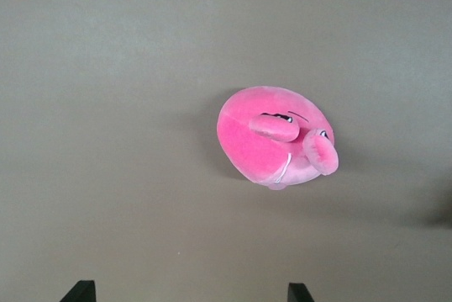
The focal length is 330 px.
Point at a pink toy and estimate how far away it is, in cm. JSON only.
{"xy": [275, 138], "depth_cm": 41.2}
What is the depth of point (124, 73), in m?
0.58
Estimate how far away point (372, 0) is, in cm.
51.9
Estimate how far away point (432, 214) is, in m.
0.59
